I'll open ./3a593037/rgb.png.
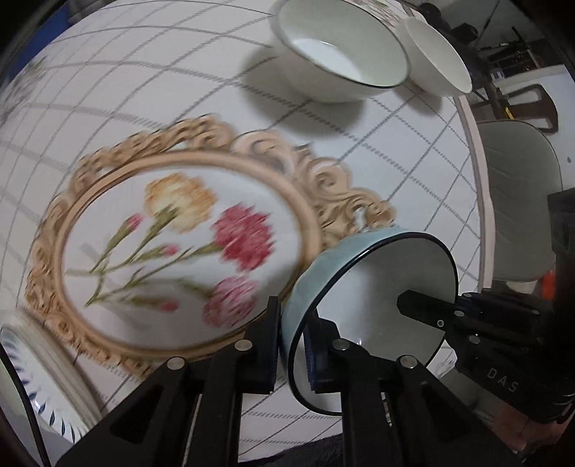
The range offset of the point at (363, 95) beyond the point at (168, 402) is 0.078 metres.
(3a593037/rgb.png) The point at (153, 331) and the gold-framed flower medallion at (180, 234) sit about 0.082 metres from each other.
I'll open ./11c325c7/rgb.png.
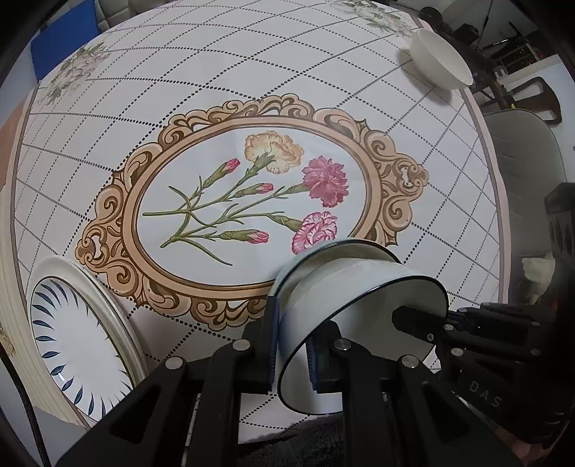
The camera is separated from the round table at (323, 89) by 0.186 metres.
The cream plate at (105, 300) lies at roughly 0.124 metres from the camera.
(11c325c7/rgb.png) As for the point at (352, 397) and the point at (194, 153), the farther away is the point at (194, 153).
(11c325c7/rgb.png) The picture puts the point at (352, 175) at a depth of 0.193 metres.
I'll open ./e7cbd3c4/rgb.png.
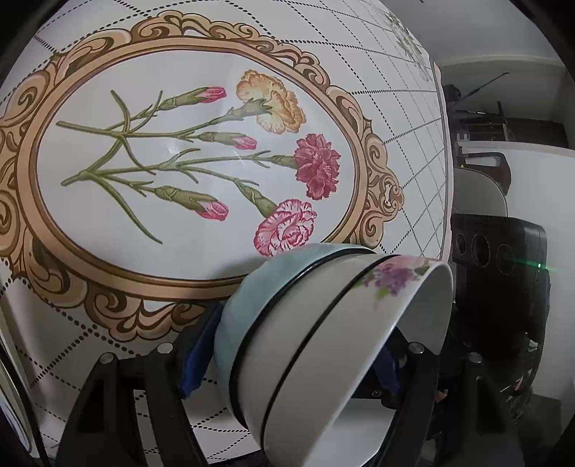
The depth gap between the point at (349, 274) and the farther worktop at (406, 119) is 0.134 metres.
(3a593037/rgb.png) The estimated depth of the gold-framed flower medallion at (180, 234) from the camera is 0.142 metres.
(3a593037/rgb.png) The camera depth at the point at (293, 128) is 0.153 metres.
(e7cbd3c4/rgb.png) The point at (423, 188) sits 0.251 metres from the camera.
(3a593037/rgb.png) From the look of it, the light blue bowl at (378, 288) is 0.130 metres from the camera.
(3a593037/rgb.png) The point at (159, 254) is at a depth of 0.139 metres.
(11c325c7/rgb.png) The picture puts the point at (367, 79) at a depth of 0.194 metres.
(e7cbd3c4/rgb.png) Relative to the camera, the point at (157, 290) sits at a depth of 0.098 metres.
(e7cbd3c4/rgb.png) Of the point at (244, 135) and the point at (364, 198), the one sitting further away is the point at (364, 198).
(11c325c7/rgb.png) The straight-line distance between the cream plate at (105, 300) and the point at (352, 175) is 0.239 metres.
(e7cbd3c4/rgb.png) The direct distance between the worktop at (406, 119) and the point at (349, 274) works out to 0.246 metres.
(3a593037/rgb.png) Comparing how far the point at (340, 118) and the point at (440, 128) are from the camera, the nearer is the point at (340, 118).
